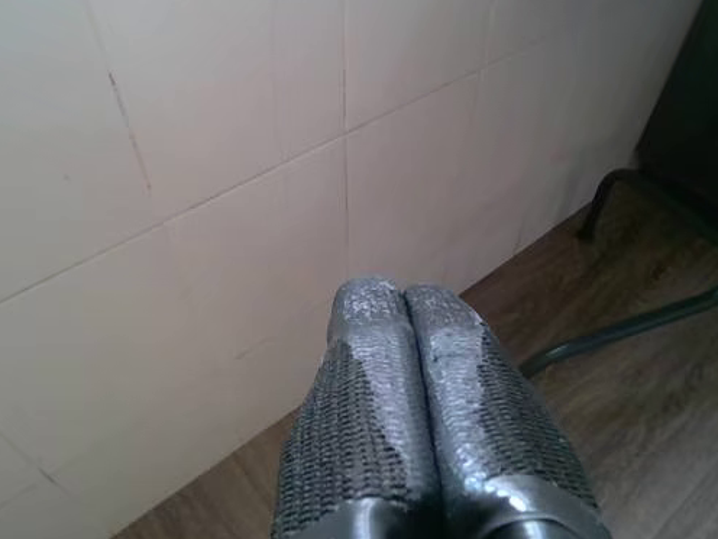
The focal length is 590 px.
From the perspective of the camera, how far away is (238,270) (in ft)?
1.877

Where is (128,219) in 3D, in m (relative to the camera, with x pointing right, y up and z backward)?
(-0.179, 0.039, -0.455)

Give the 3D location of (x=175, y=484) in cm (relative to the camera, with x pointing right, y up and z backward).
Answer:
(-23.1, -27.1, -75.3)

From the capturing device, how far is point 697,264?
987 mm

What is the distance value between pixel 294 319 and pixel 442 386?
0.630 meters

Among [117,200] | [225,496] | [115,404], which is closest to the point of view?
[117,200]

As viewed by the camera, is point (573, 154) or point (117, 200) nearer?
point (117, 200)

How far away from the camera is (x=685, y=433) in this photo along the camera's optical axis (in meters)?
0.809

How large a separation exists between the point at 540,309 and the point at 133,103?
714mm

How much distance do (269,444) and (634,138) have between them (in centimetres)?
81.6

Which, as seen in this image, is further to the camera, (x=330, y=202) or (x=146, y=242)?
(x=330, y=202)

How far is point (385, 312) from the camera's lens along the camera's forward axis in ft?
0.259

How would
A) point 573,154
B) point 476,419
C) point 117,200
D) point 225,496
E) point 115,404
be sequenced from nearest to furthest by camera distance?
1. point 476,419
2. point 117,200
3. point 115,404
4. point 225,496
5. point 573,154

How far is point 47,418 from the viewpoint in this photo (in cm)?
53.5

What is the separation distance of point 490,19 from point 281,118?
24.7 cm

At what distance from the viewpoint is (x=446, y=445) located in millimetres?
61

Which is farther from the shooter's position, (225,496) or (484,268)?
(484,268)

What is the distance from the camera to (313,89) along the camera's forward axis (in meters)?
0.489

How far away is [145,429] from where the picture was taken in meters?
0.642

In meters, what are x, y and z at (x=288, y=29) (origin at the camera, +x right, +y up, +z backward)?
(-0.053, 0.181, -0.436)

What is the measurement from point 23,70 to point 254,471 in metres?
0.586

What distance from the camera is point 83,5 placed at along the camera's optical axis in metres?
0.337
